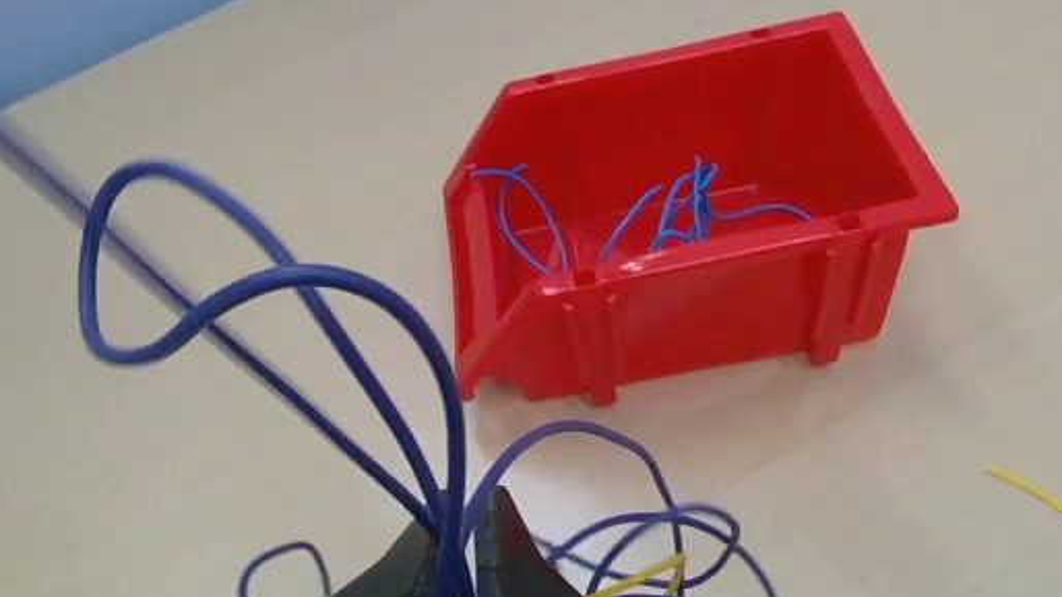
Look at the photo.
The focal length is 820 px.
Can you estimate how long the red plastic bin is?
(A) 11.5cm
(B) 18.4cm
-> B
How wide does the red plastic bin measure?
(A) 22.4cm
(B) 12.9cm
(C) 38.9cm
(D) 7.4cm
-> B
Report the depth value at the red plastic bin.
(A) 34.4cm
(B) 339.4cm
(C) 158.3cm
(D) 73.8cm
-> A
